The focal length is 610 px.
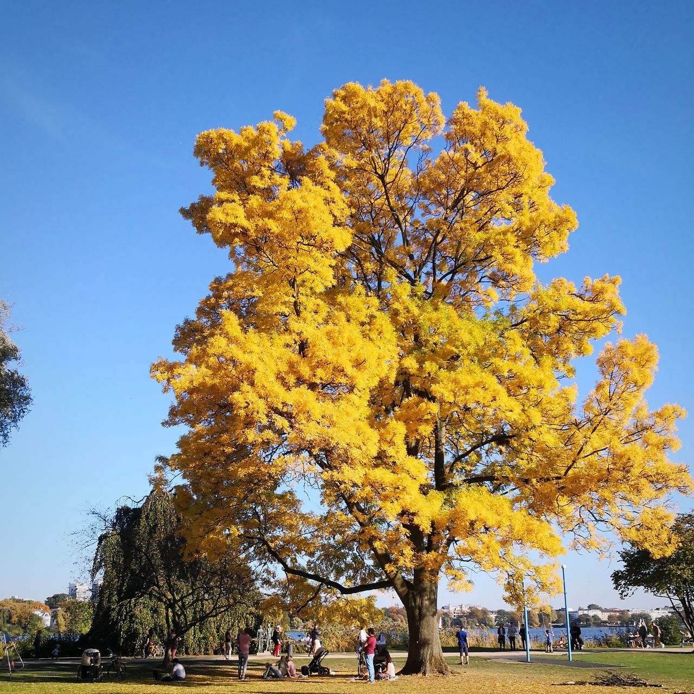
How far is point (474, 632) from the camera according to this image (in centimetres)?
3238

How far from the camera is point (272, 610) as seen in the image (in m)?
15.3

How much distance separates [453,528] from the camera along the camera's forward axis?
41.9 ft

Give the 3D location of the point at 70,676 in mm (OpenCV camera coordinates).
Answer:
(-7223, 8596, 15875)

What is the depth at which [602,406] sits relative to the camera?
42.0ft

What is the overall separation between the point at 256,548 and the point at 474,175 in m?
11.0

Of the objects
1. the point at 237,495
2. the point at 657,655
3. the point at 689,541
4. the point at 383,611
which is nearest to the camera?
the point at 237,495

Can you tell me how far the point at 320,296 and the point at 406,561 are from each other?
6.55 meters

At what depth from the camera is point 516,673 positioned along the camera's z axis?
16234 millimetres

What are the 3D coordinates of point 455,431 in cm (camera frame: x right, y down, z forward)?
(291, 227, 1636)

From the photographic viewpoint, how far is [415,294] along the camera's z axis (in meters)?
16.0

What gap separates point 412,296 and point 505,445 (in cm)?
451

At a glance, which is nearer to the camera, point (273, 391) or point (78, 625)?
point (273, 391)

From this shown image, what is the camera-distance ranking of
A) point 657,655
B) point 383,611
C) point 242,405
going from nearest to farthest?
point 242,405, point 383,611, point 657,655

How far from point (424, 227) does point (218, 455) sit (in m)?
9.10

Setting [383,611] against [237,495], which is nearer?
[237,495]

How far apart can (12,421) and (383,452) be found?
1681 centimetres

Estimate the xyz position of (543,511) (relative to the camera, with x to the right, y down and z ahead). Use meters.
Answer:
(4.40, 3.67, 13.62)

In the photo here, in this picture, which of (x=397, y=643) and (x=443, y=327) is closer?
(x=443, y=327)

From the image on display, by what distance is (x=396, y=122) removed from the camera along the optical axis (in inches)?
613

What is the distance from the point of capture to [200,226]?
1612cm

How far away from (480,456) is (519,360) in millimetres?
3732

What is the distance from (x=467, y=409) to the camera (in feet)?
46.6
